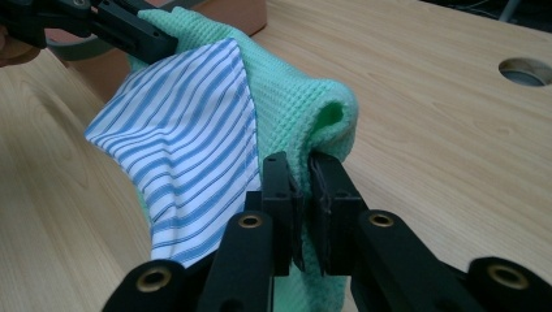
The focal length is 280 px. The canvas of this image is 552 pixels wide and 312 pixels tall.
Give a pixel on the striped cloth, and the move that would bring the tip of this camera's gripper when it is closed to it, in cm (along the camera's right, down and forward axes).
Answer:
[189,122], offset (-5.5, -2.4, 3.9)

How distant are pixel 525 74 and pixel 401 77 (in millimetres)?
129

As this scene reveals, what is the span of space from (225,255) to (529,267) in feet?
0.725

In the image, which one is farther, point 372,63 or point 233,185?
point 372,63

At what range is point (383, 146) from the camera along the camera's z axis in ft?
0.832

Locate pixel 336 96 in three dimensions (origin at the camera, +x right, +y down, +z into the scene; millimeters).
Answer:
(19, -19, 90)

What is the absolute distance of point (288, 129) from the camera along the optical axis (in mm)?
96

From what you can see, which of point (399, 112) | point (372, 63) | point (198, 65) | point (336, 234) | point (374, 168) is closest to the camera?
point (336, 234)

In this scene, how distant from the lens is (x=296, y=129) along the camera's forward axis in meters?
0.094

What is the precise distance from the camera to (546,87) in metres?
0.275

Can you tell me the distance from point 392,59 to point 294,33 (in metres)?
0.136

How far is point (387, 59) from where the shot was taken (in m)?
0.331

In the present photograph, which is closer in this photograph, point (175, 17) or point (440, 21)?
point (175, 17)

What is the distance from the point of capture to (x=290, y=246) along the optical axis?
0.073 metres

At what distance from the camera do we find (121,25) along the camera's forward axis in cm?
15.3

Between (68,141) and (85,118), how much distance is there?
3.3 centimetres

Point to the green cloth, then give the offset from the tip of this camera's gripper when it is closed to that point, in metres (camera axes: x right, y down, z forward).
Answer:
(306, 111), offset (0.001, -0.021, -0.019)

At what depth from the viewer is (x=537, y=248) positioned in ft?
0.618

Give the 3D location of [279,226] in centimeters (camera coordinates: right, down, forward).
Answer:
(0.1, 1.8, 7.2)
